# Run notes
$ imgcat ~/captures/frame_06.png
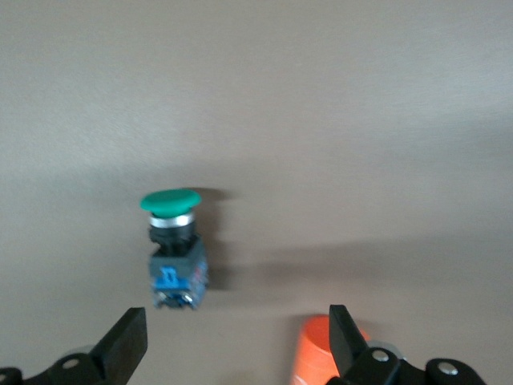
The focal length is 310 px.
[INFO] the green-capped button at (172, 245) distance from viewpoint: 20.1 cm.
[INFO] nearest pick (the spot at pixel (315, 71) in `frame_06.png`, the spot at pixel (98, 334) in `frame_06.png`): The spot at pixel (315, 71) in `frame_06.png`.
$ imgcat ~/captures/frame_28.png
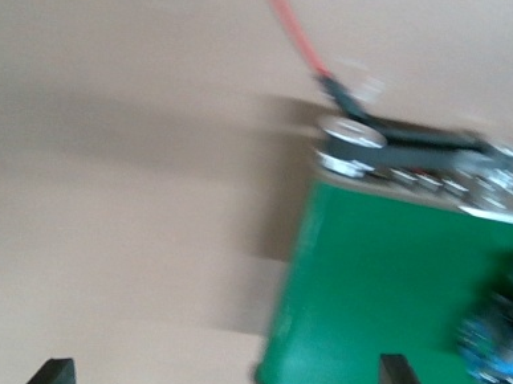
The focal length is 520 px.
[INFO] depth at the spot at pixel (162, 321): 38.7 cm.
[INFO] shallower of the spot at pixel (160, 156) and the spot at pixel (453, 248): The spot at pixel (453, 248).
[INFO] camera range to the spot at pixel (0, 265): 36.0 cm.
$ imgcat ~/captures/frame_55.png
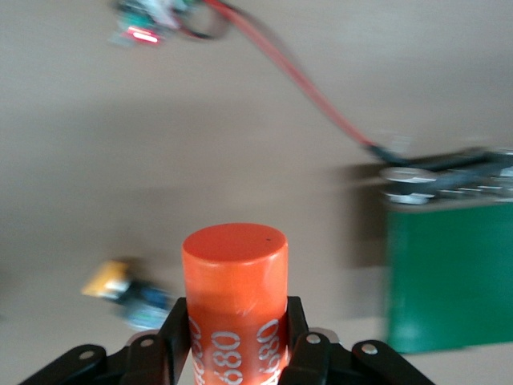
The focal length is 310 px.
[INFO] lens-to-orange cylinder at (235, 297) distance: 12.2 cm.
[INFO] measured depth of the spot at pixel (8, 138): 26.4 cm.
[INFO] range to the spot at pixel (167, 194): 29.0 cm.
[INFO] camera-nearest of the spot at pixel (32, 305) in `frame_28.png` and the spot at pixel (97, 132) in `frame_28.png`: The spot at pixel (97, 132) in `frame_28.png`.
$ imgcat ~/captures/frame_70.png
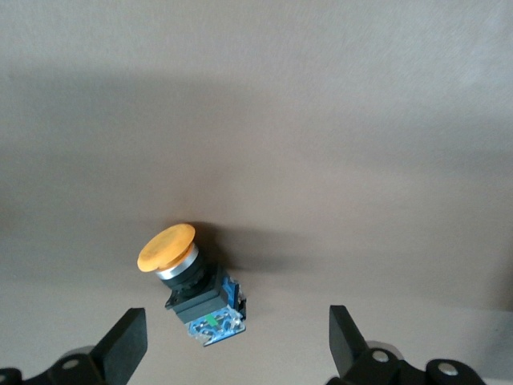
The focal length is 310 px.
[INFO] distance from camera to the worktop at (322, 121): 17.7 cm.
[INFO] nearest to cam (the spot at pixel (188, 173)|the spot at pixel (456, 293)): The spot at pixel (188, 173).
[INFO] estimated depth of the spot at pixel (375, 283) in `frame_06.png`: 22.4 cm.
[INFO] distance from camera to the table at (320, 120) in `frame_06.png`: 20.7 cm.
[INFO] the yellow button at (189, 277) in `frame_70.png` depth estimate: 18.8 cm.
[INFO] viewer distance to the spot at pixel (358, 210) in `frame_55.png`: 30.4 cm.
